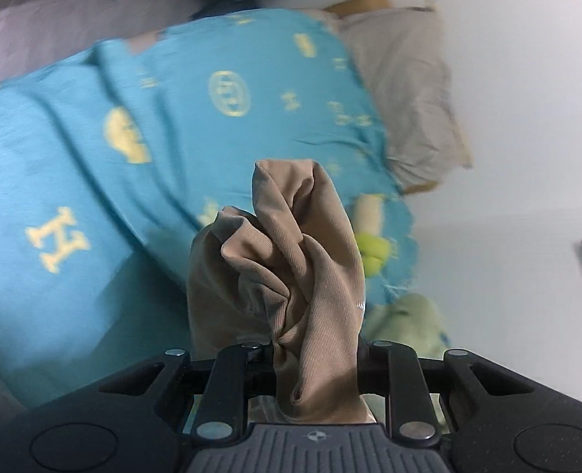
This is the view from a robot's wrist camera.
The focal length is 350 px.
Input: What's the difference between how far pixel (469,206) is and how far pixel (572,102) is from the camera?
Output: Approximately 0.473 meters.
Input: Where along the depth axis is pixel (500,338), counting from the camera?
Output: Close to 0.973 meters.
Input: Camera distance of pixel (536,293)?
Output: Approximately 1.020 meters.
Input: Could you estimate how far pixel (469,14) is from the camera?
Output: The camera is 0.981 meters from pixel (469,14).
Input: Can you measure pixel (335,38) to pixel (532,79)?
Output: I'd say 0.840 meters.
